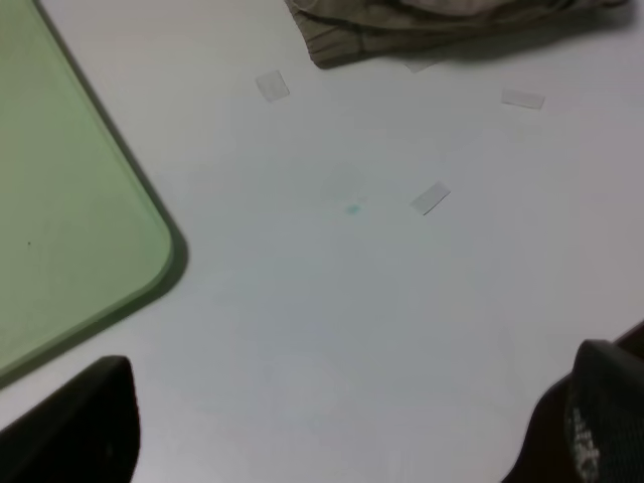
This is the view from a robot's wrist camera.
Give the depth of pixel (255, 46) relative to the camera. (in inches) It's roughly 19.8 in from the lens.
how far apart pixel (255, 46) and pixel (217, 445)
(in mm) Close to 315 mm.
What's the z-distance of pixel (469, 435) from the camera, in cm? Maybe 33.5 cm.
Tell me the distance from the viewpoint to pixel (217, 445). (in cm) About 34.5 cm.
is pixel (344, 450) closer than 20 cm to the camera no
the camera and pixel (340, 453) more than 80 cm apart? no
